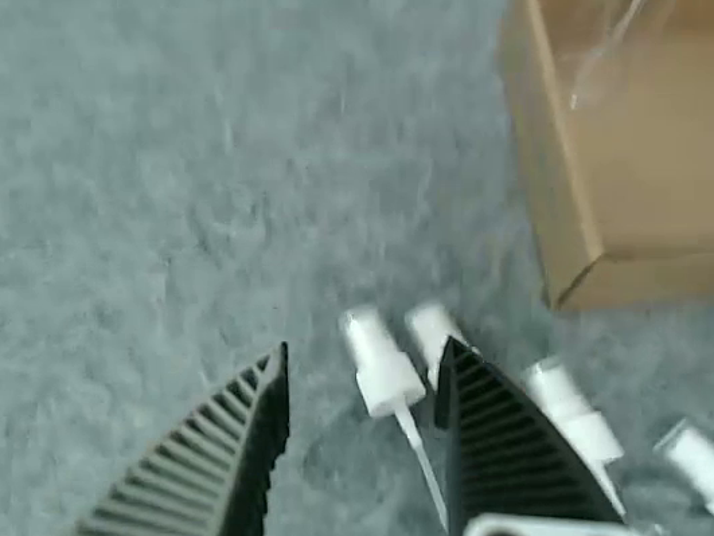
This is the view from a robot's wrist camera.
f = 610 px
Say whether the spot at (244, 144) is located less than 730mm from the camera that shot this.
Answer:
Yes
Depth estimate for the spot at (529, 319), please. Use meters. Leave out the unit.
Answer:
0.275
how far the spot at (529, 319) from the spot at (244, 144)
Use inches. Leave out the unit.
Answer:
7.0
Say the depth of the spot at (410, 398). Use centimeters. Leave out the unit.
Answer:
25.3
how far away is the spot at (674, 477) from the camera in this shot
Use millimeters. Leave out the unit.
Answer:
242
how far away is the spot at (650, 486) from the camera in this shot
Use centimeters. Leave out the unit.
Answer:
24.3
